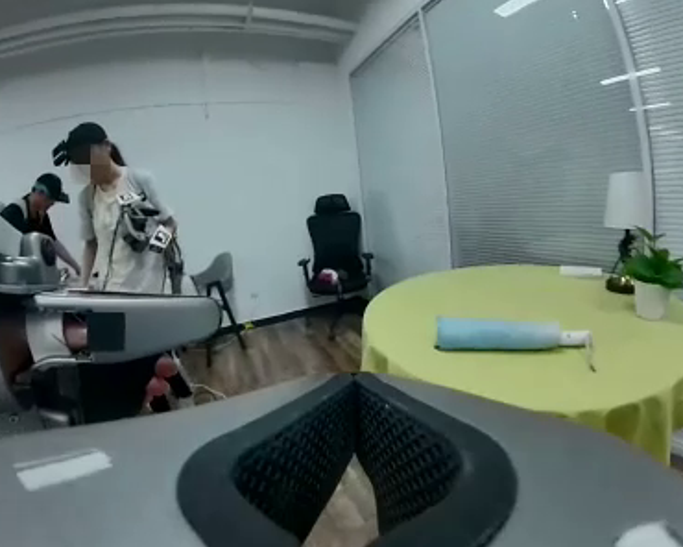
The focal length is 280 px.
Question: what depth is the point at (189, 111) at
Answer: The camera sees the point at (189, 111) at a depth of 2.07 m.

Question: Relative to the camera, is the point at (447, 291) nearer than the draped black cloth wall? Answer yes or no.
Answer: There isn't a draped black cloth wall in this view.

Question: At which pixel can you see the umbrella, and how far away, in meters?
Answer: (504, 339), 0.53 m

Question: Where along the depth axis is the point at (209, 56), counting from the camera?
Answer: The distance from the camera to the point at (209, 56) is 2.00 m.

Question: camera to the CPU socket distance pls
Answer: I don't see any CPU socket in this image.

